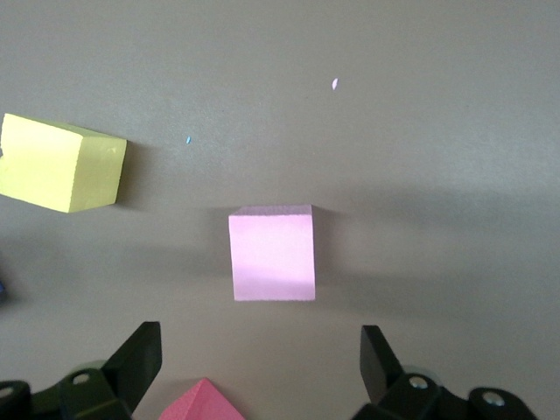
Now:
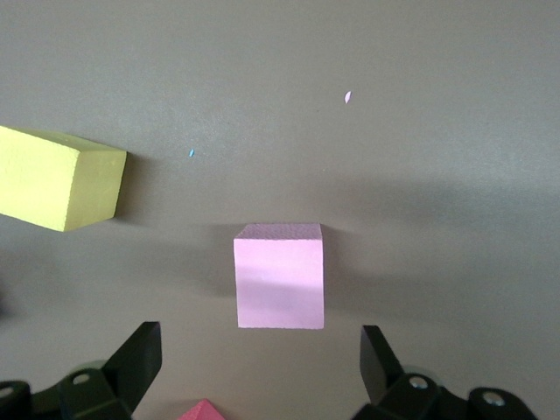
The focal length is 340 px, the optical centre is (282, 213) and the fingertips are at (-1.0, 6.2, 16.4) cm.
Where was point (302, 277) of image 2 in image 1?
[293, 251]
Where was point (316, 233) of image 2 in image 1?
[306, 209]
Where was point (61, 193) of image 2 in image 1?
[66, 177]
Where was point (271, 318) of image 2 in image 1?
[265, 289]
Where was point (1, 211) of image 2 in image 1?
[9, 194]
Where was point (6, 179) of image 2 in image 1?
[14, 164]
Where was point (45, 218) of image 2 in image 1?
[50, 200]
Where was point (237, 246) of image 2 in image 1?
[232, 222]
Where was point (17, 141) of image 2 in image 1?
[23, 127]
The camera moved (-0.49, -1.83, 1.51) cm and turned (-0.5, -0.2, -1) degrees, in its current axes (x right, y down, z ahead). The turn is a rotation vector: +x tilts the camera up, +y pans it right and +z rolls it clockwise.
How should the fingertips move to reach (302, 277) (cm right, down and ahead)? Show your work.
Match in image 1: (293, 251)
Lens distortion: small
Without the rotation = (293, 251) rotated by (0.5, 0.2, 1) degrees = (294, 248)
Shift in y = 248 − 277 = -29 px
Pixels from centre = 248 − 213 = 35 px
Depth = (focal length × move down − pixels from centre × move ahead) ÷ shift = (340 × (-1.83) − 35 × 1.51) ÷ (-29) = (-622.2 − 52.85) ÷ (-29) = -675.05 ÷ (-29) = 23.3 cm
Right of the camera = (x − centre x) × depth ÷ focal length = (302 − 282) × 23.3 ÷ 340 = 1.4 cm
Down from the camera = (y − centre y) × depth ÷ focal length = (277 − 213) × 23.3 ÷ 340 = 4.4 cm
From the fingertips = (right, down, depth) − fingertips = (1.4, 4.4, 23.3) − (-1.0, 6.2, 16.4) = (2.4, -1.8, 6.9) cm
Is that point where the fingertips would close? no
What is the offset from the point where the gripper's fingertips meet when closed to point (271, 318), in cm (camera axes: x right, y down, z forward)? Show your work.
Match in image 1: (265, 289)
Lens distortion: small
Without the rotation = (265, 289) rotated by (0.5, 0.2, 1) degrees = (265, 286)
Shift in y = 286 − 318 = -32 px
Pixels from centre = 286 − 213 = 73 px
Depth = (focal length × move down − pixels from centre × move ahead) ÷ shift = (340 × (-1.83) − 73 × 1.51) ÷ (-32) = (-622.2 − 110.23) ÷ (-32) = -732.43 ÷ (-32) = 22.9 cm
Right of the camera = (x − centre x) × depth ÷ focal length = (271 − 282) × 22.9 ÷ 340 = -0.7 cm
Down from the camera = (y − centre y) × depth ÷ focal length = (318 − 213) × 22.9 ÷ 340 = 7.1 cm
From the fingertips = (right, down, depth) − fingertips = (-0.7, 7.1, 22.9) − (-1.0, 6.2, 16.4) = (0.3, 0.9, 6.5) cm
Is that point where the fingertips would close? no
